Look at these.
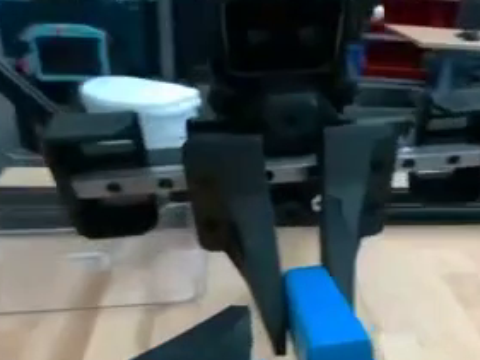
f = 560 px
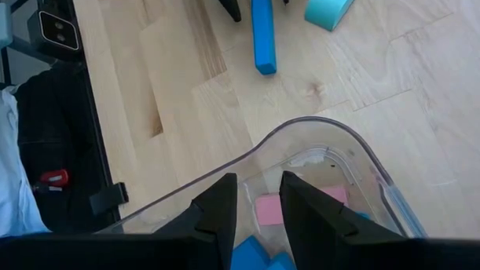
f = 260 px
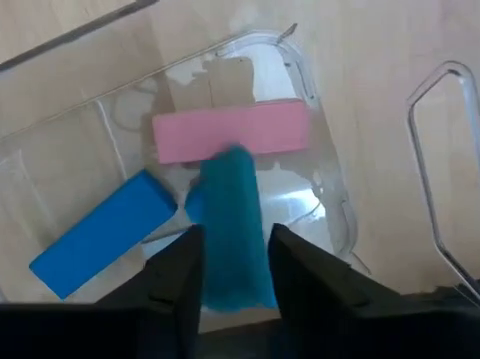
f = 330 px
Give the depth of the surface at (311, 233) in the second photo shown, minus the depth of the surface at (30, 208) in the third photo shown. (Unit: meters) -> -0.11
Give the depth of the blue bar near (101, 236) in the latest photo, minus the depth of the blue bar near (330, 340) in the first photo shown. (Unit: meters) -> 0.06
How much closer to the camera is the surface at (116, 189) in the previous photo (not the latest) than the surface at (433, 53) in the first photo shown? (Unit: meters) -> 3.03
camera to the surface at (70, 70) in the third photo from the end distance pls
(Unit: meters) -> 2.63
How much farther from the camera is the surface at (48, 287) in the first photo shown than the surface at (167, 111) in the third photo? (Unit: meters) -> 0.36
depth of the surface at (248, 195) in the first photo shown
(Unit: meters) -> 0.20
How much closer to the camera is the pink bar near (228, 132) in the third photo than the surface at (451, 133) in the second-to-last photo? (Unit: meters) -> 0.03
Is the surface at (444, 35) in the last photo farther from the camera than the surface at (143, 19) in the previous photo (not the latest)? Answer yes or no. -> no
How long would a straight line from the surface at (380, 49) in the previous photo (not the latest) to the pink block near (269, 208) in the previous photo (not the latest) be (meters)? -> 0.16
